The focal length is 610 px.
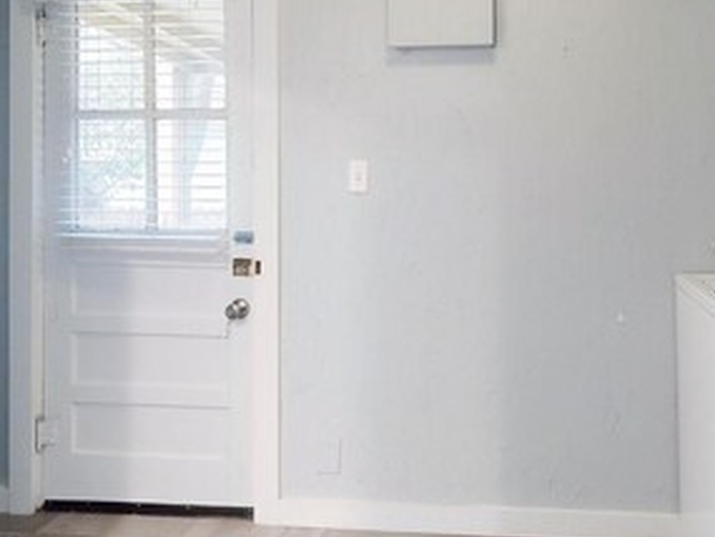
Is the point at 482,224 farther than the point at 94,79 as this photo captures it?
No

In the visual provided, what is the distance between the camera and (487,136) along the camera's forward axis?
1905mm

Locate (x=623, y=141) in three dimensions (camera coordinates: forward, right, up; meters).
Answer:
(1.77, 0.85, 0.40)

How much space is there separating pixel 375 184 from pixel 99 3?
1.17 meters

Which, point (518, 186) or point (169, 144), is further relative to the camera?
point (169, 144)

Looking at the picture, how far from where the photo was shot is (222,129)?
222 centimetres

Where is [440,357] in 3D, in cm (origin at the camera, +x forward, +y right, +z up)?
(206, 30, -28)

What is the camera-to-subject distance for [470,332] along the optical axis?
2018 mm

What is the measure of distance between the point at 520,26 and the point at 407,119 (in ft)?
1.57

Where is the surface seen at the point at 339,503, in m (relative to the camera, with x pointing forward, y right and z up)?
(2.22, -0.01, -0.75)

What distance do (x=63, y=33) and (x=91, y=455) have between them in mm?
1485

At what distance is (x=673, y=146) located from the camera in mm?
1725

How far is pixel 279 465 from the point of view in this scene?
89.6 inches

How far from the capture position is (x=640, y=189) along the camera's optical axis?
1779mm

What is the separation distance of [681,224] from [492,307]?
67 centimetres

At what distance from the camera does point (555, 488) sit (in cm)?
200

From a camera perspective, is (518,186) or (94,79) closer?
(518,186)

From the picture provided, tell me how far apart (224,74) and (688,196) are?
1.61 metres

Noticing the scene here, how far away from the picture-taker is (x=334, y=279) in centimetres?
214

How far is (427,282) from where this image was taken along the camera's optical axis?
2.04 metres

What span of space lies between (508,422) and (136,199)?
148cm
